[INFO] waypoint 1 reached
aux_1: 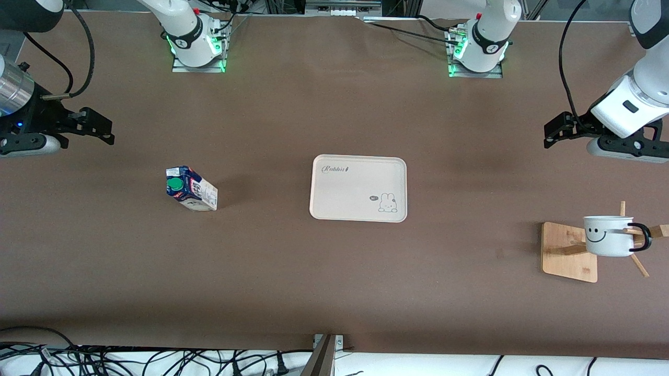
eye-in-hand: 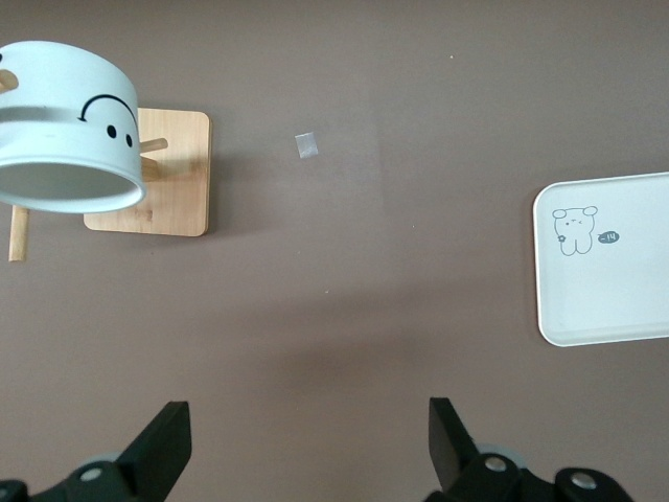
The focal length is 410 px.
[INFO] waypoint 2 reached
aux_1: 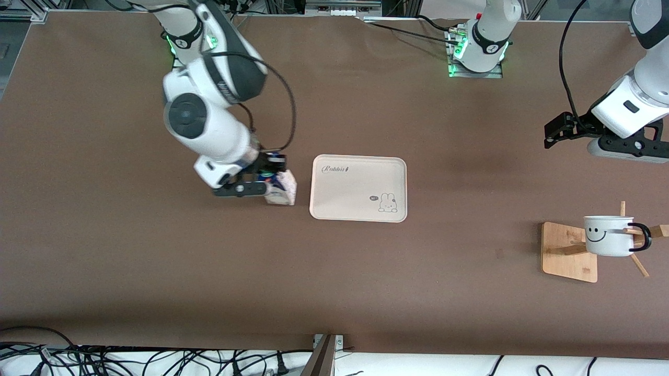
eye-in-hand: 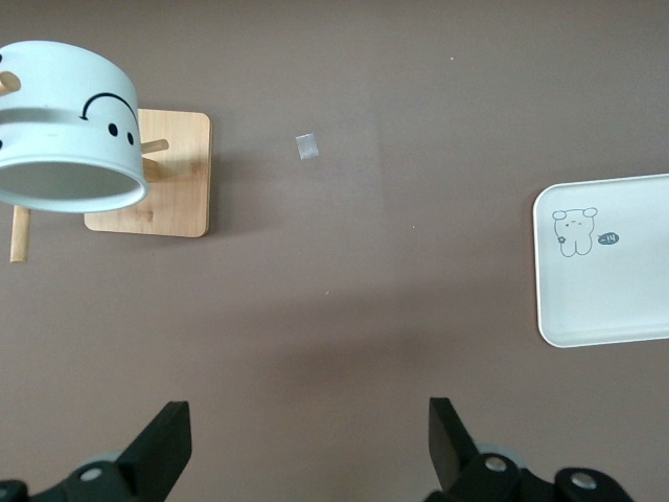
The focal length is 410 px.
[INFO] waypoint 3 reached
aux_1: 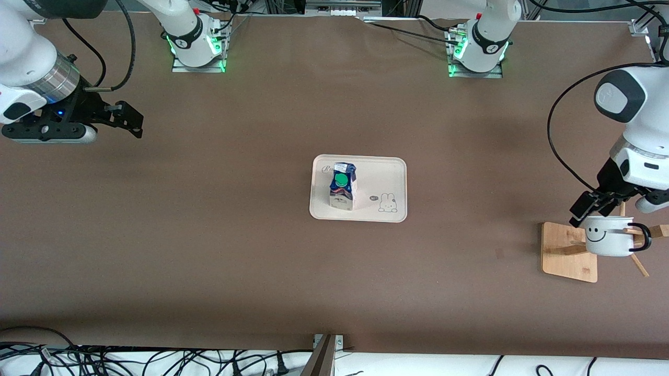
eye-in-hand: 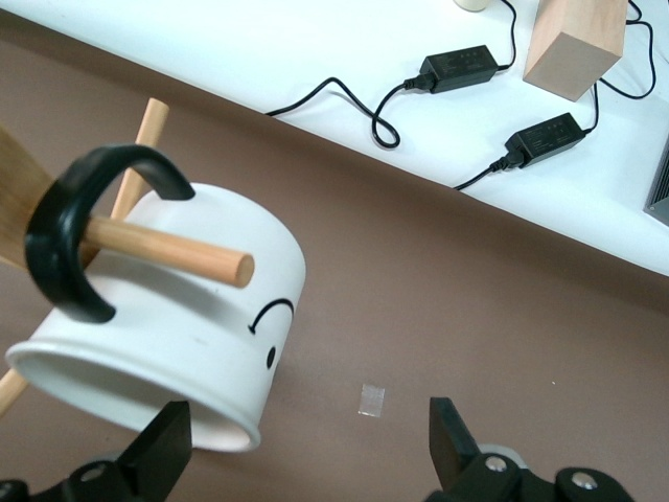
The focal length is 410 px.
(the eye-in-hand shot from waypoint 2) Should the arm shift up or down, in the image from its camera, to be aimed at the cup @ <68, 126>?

Go up.

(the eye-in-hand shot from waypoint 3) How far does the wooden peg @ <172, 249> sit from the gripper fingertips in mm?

Roughly 91 mm.

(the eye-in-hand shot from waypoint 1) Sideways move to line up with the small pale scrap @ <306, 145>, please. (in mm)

For the small pale scrap @ <306, 145>: 31 mm to the left.

